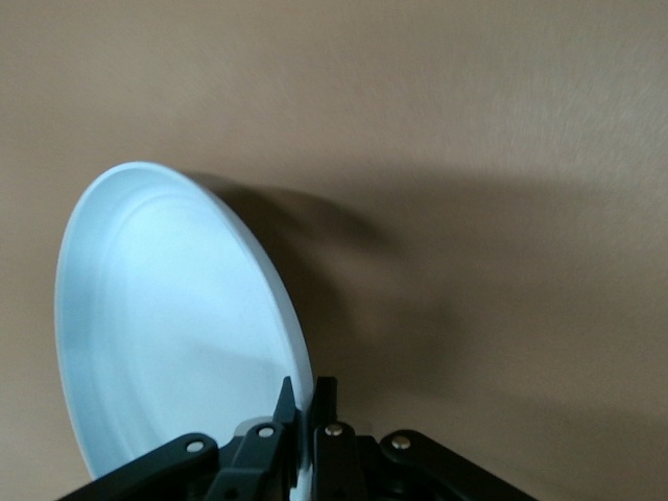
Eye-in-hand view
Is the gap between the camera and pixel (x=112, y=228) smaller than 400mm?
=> yep
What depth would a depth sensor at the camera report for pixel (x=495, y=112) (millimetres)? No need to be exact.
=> around 159mm
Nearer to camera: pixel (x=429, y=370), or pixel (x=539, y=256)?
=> pixel (x=539, y=256)
